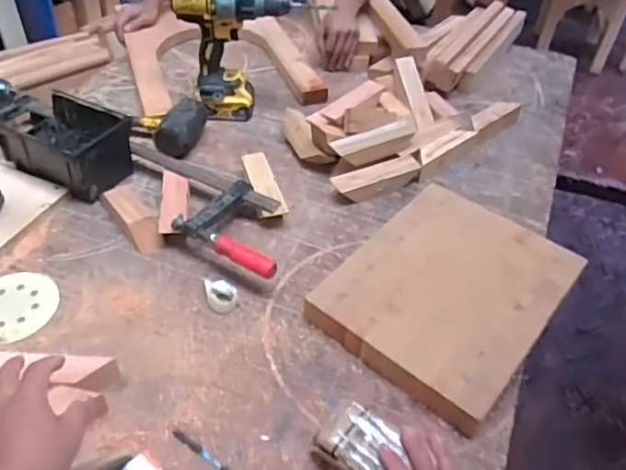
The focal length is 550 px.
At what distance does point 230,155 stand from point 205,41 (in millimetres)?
216

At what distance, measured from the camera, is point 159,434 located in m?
0.616

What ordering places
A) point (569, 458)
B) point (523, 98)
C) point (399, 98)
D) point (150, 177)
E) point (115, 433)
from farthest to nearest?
point (569, 458)
point (523, 98)
point (399, 98)
point (150, 177)
point (115, 433)

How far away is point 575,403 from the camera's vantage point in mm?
1661

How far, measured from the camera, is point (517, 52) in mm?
1358

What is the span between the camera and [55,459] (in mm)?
432

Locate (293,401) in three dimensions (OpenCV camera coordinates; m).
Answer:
(-0.024, 0.199, 0.658)

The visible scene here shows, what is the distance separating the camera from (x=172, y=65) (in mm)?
1252

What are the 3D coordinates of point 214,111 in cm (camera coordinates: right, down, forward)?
(-19.5, -24.2, 107.1)

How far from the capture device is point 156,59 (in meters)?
1.235

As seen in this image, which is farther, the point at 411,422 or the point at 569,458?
the point at 569,458

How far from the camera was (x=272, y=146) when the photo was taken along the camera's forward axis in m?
1.047

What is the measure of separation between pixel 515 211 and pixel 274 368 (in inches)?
20.12

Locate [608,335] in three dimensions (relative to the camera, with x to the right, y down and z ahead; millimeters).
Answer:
(978, 335, 1878)

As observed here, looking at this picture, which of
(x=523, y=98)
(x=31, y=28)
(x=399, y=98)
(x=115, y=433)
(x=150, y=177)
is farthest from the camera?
(x=31, y=28)

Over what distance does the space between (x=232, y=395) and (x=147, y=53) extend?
2.872 ft

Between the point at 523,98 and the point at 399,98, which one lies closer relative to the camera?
the point at 399,98

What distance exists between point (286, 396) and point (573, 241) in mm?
1896

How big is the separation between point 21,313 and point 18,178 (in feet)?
0.907

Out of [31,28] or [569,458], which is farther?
[31,28]

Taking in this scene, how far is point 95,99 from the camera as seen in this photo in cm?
112.2

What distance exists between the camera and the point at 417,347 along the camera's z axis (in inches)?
26.49

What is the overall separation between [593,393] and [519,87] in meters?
0.983
